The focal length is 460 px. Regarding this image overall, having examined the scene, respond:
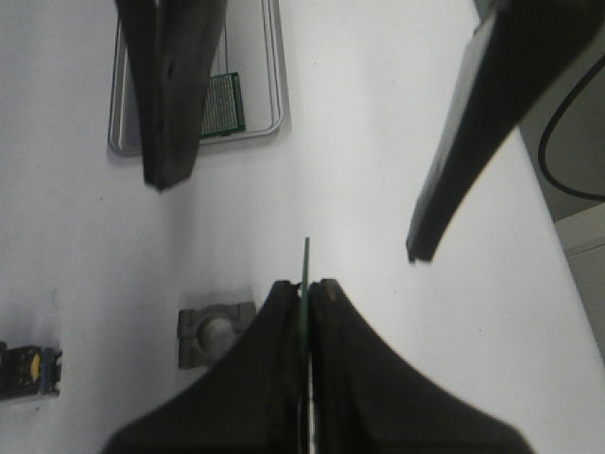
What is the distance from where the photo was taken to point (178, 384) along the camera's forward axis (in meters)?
0.311

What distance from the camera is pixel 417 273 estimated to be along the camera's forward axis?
0.327 meters

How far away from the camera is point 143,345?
0.324m

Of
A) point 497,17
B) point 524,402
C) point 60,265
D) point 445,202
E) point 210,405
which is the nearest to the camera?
point 210,405

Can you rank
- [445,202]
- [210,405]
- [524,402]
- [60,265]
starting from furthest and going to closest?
[60,265] > [524,402] > [445,202] > [210,405]

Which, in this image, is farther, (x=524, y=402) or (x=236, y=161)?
(x=236, y=161)

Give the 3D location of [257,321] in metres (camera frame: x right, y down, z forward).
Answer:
(-0.010, 0.025, 0.100)

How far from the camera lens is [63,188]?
1.257 feet

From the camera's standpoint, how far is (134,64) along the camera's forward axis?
120mm

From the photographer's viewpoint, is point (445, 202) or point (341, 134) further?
point (341, 134)

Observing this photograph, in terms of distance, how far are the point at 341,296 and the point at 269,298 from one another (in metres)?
0.018

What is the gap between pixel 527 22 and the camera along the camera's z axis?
101 millimetres

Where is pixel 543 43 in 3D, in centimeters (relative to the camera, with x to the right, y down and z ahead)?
(5.2, -3.5, 10.2)

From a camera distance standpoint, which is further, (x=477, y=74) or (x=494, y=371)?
(x=494, y=371)

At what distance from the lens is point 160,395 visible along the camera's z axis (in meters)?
0.310

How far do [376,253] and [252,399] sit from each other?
27.6 centimetres

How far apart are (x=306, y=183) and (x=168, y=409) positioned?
11.96 inches

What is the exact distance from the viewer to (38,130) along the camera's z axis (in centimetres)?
41.0

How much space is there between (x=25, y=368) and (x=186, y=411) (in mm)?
280

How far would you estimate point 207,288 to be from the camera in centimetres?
33.7

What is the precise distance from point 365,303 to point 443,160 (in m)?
0.215

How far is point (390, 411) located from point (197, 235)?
0.306 meters

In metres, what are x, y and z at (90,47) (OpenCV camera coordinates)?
(-0.202, -0.150, 0.444)
